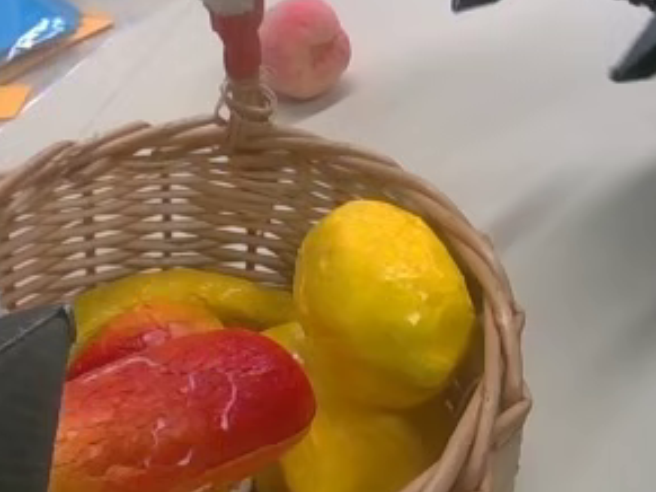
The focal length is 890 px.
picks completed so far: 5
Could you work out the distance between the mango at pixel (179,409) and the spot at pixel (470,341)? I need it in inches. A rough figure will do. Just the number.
4
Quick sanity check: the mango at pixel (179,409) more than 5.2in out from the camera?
yes
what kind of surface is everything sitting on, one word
Table
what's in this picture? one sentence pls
A wicker basket holding yellow and red-orange fake-looking fruit, with a pink peach-like fruit on the pale surface behind it.
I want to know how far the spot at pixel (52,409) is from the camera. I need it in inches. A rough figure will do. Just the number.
4
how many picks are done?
5 picks
